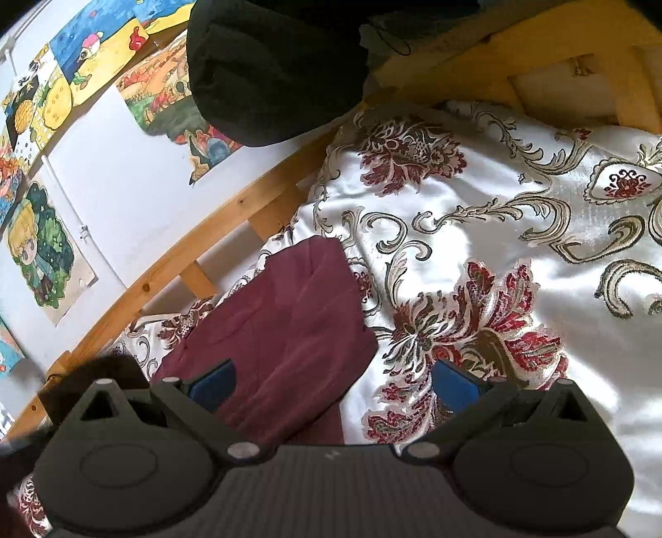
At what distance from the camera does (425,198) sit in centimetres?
32.1

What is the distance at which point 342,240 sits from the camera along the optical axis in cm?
39.2

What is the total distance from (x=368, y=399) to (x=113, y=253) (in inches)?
27.72

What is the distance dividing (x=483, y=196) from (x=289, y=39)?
275 millimetres

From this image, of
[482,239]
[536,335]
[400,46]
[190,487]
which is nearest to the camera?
[190,487]

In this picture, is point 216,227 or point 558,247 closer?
point 558,247

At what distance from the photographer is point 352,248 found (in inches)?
14.49

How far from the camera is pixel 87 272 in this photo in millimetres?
599

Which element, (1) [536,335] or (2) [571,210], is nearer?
(1) [536,335]

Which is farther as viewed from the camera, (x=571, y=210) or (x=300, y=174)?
(x=300, y=174)

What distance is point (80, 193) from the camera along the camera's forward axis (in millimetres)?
540

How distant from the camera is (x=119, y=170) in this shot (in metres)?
0.55

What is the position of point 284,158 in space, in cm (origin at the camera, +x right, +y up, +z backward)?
(-10.7, 27.8, -61.6)

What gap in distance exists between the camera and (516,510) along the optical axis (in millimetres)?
33

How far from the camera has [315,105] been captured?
0.34 metres

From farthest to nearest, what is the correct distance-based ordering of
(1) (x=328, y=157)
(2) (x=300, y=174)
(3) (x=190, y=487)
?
(2) (x=300, y=174)
(1) (x=328, y=157)
(3) (x=190, y=487)

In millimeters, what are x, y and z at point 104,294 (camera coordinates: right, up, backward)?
(-591, -19, -626)

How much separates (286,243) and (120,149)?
0.50m

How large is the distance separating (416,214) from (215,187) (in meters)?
0.47

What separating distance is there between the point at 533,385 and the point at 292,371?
0.23 metres

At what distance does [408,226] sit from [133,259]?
64.1 cm

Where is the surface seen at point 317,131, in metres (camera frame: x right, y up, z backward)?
(-0.035, 0.327, -0.584)

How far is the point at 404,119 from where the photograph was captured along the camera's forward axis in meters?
0.38
